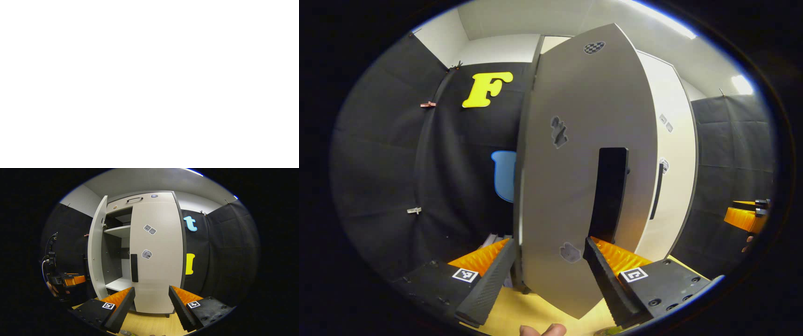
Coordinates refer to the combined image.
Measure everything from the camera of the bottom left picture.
The depth of the spot at (174, 227) is 32.3 centimeters.
Depth-wise, the spot at (198, 291) exceeds the spot at (177, 218) by 57.7 centimeters.
Of the spot at (126, 260) and the spot at (179, 252), the one in front from the camera's view is the spot at (179, 252).
The distance from the black handle seen at (135, 199) to the spot at (179, 252) is 48.5 centimeters.
The black handle seen at (135, 199) appears at a camera distance of 37.7 centimeters.
From the lens, the spot at (151, 252) is about 33.4 centimeters away.
